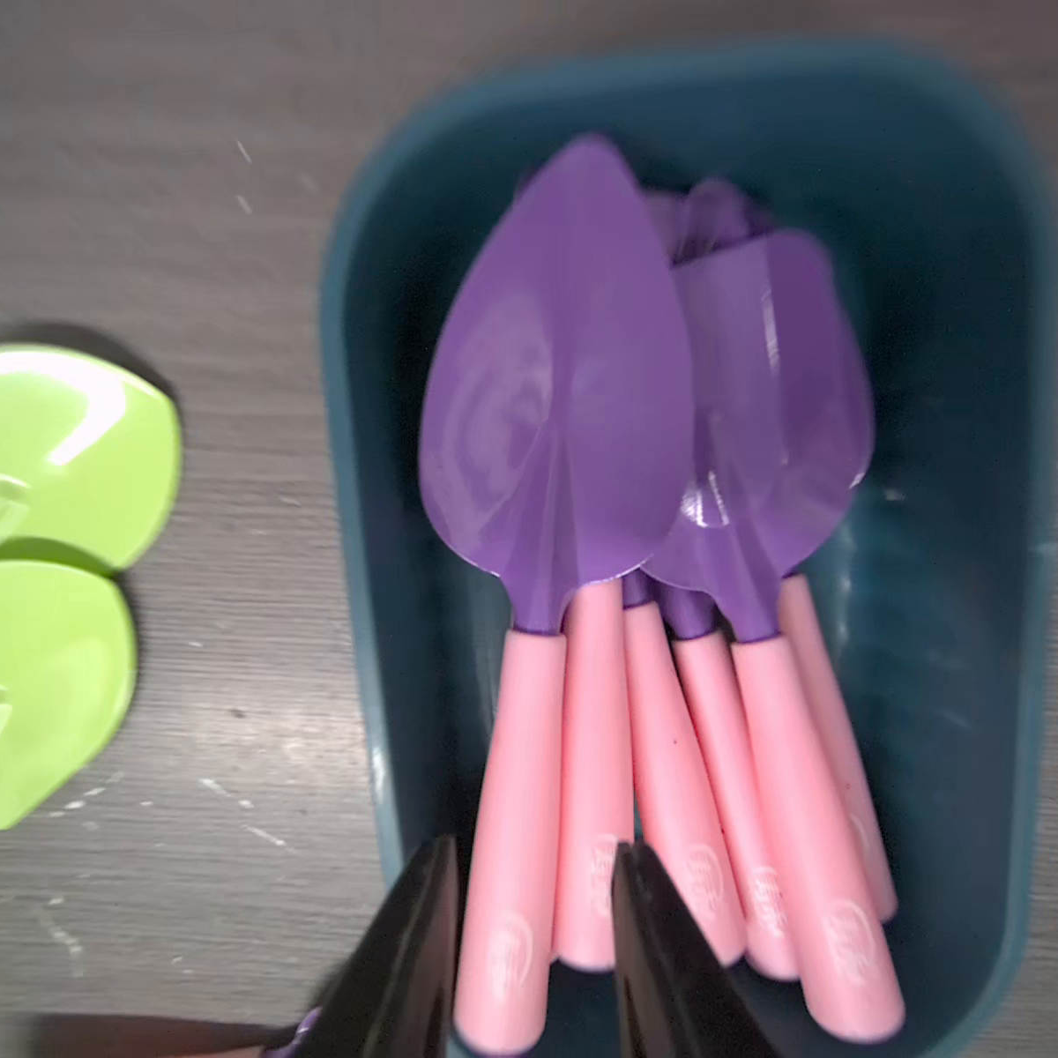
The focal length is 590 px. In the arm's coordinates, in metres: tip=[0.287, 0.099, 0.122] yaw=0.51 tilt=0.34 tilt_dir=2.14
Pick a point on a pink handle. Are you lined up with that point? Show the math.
Pink handle: pixel (850, 986)
Going straight down, the gripper lands at: (554, 701)
Gap right in the image ≈ 0.081 m
Gap up in the image ≈ -0.069 m
Image right, in the arm's axes = (cos(yaw), sin(yaw)) = (cos(0.51), sin(0.51)) = (0.873, 0.488)
Image up, in the arm's axes = (-sin(yaw), cos(yaw)) = (-0.488, 0.873)
Move = gap right * image right + gap up * image up = 0.081 * (0.873, 0.488) + (-0.069) * (-0.488, 0.873) = (0.104, -0.021) m
Target = tip + move = (0.287, 0.099) + (0.104, -0.021) = (0.391, 0.078) m
Length of the move = sqrt(0.104^2 + (-0.021)^2) = 0.106 m
Lined up (within 0.02 m)? 0.106 >= 0.02, so no
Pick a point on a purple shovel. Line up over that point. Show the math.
Purple shovel: pixel (555, 438)
Going straight down, the gripper lands at: (554, 701)
Gap right in the image ≈ 0.000 m
Gap up in the image ≈ 0.065 m
Image right, in the arm's axes = (cos(yaw), sin(yaw)) = (cos(0.51), sin(0.51)) = (0.873, 0.488)
Image up, in the arm's axes = (-sin(yaw), cos(yaw)) = (-0.488, 0.873)
Move = gap right * image right + gap up * image up = 0.000 * (0.873, 0.488) + 0.065 * (-0.488, 0.873) = (-0.032, 0.057) m
Target = tip + move = (0.287, 0.099) + (-0.032, 0.057) = (0.255, 0.156) m
Length of the move = sqrt((-0.032)^2 + 0.057^2) = 0.065 m
Lined up to begin with (within 0.02 m)? 0.065 >= 0.02, so no
